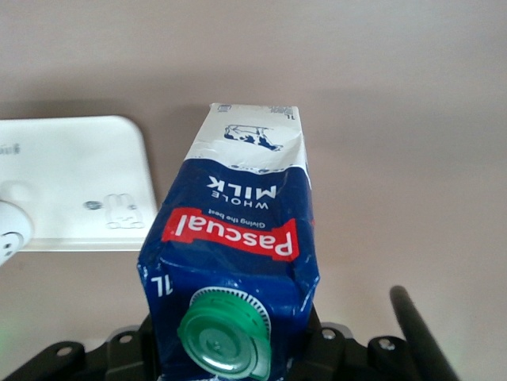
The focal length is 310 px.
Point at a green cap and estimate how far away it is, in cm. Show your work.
Location: (223, 332)
Endpoints: (181, 322), (270, 347)
Span in the image = √((270 - 181)² + (347 - 322)²) = 92 px
Actual span ≈ 3.0 cm
Distance from the camera = focal length · actual span / span in the image = 310 · 3.0 / 92 = 10.1 cm
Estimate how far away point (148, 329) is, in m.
0.119
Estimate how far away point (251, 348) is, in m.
0.098
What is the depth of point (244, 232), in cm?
11.3
